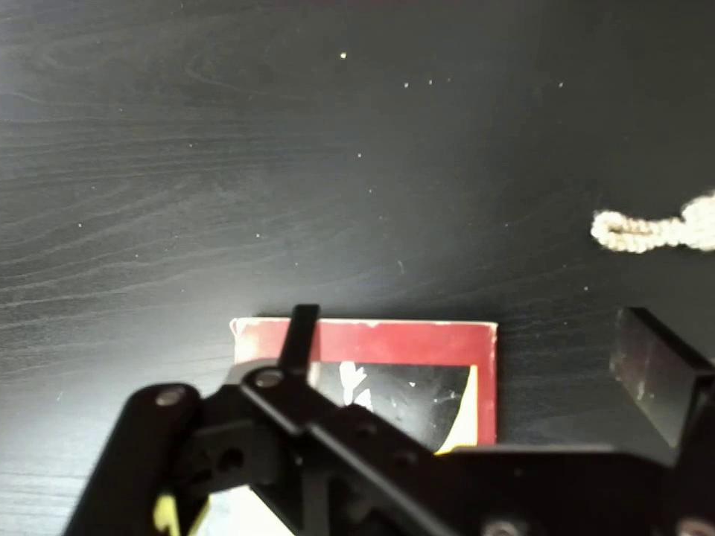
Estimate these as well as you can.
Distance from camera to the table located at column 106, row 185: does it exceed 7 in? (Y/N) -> Y
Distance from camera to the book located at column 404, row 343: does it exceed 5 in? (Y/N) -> Y
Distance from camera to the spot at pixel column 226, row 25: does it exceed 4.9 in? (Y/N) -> Y
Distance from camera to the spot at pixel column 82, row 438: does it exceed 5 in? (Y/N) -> Y
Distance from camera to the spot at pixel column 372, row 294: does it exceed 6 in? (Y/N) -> Y
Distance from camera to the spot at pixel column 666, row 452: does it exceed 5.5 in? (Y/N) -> Y
